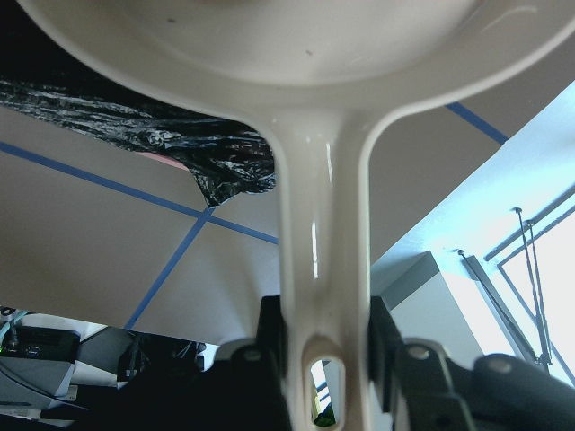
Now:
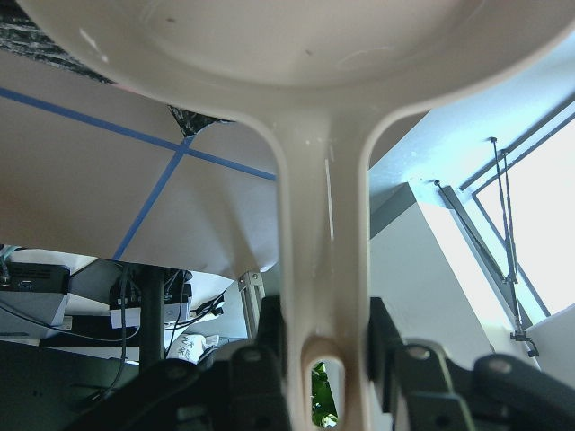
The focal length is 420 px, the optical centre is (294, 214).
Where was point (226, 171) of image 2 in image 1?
[248, 240]
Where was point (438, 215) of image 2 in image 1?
[463, 287]
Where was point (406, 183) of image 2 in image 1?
[428, 252]
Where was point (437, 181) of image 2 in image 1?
[460, 251]
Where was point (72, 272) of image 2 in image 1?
[82, 338]
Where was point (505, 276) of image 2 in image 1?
[538, 356]
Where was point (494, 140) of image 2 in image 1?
[519, 210]
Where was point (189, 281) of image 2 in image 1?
[202, 352]
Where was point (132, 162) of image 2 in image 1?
[152, 229]
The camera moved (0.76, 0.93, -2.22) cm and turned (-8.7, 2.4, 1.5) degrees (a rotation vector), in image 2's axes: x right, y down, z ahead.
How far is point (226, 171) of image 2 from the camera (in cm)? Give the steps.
In image 1: (248, 240)
Lens distortion: small
With the camera's turn undone = (248, 240) rotated by (8.7, -2.4, -1.5) degrees = (230, 177)
Disparity in y = 177 − 171 = 6 px, too small to triangulate
Estimated depth ≈ 51.2 cm
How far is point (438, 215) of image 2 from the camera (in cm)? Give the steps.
In image 1: (463, 287)
Lens distortion: small
With the camera's turn undone = (463, 287) rotated by (8.7, -2.4, -1.5) degrees = (442, 218)
Disparity in x = 442 − 438 = 4 px, too small to triangulate
Estimated depth ≈ 185.2 cm
